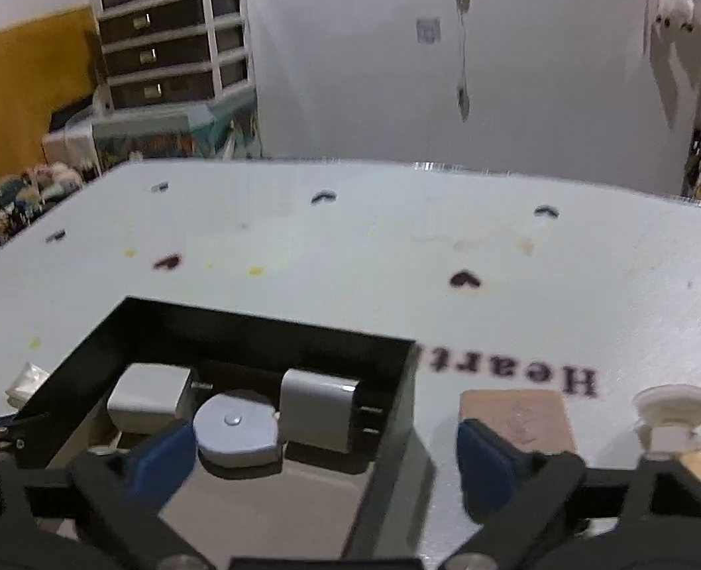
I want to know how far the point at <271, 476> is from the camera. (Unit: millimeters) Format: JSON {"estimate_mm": 262}
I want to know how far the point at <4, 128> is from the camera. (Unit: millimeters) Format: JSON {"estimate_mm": 1018}
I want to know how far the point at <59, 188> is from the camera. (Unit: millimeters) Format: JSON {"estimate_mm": 1009}
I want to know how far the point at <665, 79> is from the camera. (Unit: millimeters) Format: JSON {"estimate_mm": 885}
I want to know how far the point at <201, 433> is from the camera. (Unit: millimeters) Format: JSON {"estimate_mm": 270}
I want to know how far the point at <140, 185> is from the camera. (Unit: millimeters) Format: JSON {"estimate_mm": 663}
